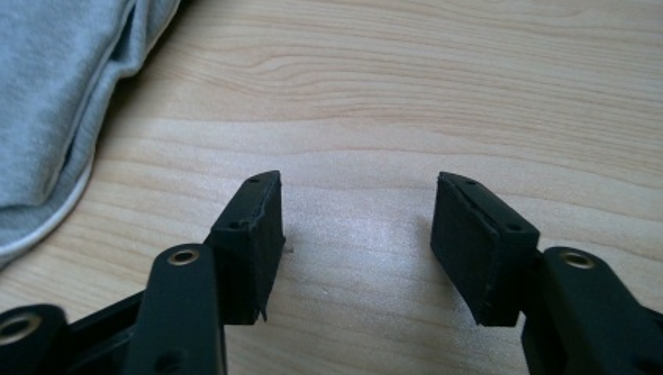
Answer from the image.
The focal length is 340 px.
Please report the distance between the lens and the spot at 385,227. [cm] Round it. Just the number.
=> 11
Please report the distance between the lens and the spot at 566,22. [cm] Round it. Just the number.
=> 16
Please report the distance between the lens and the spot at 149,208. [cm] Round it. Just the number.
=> 12
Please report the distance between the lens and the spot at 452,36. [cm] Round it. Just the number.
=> 16
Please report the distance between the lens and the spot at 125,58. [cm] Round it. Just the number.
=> 13
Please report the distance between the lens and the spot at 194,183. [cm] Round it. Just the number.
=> 12
